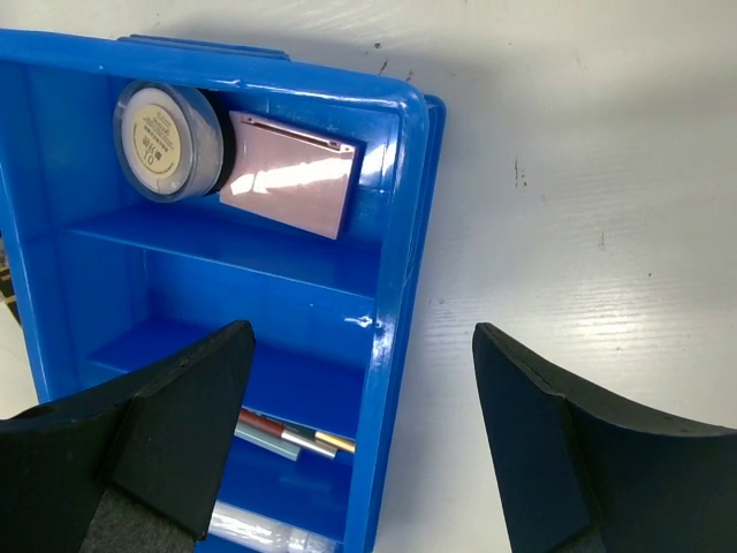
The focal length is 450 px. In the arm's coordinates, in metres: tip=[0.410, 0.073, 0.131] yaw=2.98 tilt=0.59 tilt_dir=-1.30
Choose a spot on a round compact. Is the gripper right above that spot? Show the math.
Round compact: pixel (169, 146)
Where the gripper would land: (386, 296)
Offset right in the picture ≈ -0.123 m
Offset up in the picture ≈ 0.051 m
Picture right, in the arm's axes = (cos(yaw), sin(yaw)) = (cos(2.98), sin(2.98)) = (-0.987, 0.161)
Picture up, in the arm's axes = (-sin(yaw), cos(yaw)) = (-0.161, -0.987)
Move = offset right * picture right + offset up * picture up = -0.123 * (-0.987, 0.161) + 0.051 * (-0.161, -0.987) = (0.113, -0.070) m
Goal = tip + move = (0.410, 0.073) + (0.113, -0.070) = (0.523, 0.003) m
Distance to move = sqrt(0.113^2 + (-0.070)^2) = 0.133 m
Lined up (within 0.02 m)? 0.133 >= 0.02, so no
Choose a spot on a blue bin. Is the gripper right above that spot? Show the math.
Blue bin: pixel (123, 277)
Where the gripper would land: (386, 296)
Offset right in the picture ≈ -0.191 m
Offset up in the picture ≈ -0.032 m, ignoring height (the point only appears above the landing spot because of the viewpoint)
Picture right, in the arm's axes = (cos(yaw), sin(yaw)) = (cos(2.98), sin(2.98)) = (-0.987, 0.161)
Picture up, in the arm's axes = (-sin(yaw), cos(yaw)) = (-0.161, -0.987)
Move = offset right * picture right + offset up * picture up = -0.191 * (-0.987, 0.161) + (-0.032) * (-0.161, -0.987) = (0.194, 0.001) m
Goal = tip + move = (0.410, 0.073) + (0.194, 0.001) = (0.604, 0.074) m
Distance to move = sqrt(0.194^2 + 0.001^2) = 0.194 m
Lined up (within 0.02 m)? 0.194 >= 0.02, so no
